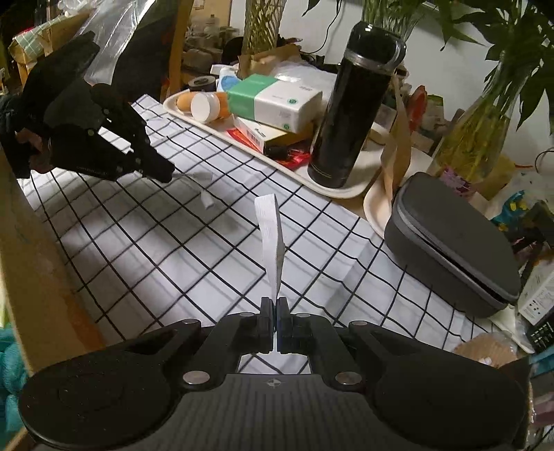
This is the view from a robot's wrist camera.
1. Tell me the distance from the viewpoint to the spot at pixel x=383, y=185.
(1) 14.8 in
(2) 7.7 in
1
2. In this photo, does the spot at pixel x=426, y=76 lie less than 10 in from the point the shot was taken from?
(1) Yes
(2) No
2
3. What distance is the spot at pixel x=140, y=125 from the camera at?
(1) 4.9 in
(2) 9.8 in
2
